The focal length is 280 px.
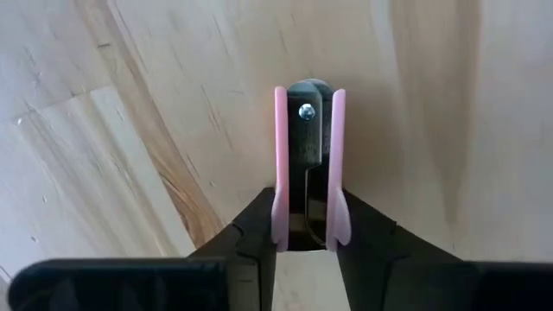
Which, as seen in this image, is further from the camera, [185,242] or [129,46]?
[185,242]

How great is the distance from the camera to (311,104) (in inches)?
3.41

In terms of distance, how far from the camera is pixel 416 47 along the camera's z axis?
84mm

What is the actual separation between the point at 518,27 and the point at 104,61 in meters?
0.12

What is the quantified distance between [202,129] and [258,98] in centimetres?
2.1

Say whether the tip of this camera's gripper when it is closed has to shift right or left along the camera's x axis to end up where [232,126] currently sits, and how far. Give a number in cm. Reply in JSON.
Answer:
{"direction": "left", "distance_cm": 2.5}

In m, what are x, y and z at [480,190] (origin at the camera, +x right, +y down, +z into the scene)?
(0.076, 0.012, 0.104)

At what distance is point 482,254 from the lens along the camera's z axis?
0.12 m

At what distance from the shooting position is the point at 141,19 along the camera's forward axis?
0.08 m

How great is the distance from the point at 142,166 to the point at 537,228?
0.502 feet

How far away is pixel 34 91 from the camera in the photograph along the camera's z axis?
0.276 ft

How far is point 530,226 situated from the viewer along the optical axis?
0.363 feet

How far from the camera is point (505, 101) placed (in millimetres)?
92

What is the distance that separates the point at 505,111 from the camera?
0.09m

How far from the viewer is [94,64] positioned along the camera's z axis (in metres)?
0.08

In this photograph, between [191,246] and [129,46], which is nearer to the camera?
[129,46]

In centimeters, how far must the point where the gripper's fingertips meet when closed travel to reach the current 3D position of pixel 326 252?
2.1

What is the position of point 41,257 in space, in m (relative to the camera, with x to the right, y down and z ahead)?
(-0.091, 0.038, 0.106)

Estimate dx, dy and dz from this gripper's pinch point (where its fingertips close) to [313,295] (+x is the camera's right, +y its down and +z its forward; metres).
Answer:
(0.005, 0.040, 0.009)

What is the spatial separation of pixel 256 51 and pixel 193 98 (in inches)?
0.96

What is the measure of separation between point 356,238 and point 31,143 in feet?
0.35

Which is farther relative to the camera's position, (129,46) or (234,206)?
(234,206)

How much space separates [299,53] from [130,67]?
5.1 centimetres

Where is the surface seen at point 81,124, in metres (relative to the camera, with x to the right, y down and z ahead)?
(-0.063, -0.010, 0.088)

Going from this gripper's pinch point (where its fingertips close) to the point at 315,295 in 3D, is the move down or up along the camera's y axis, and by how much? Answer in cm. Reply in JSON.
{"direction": "down", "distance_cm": 4.0}
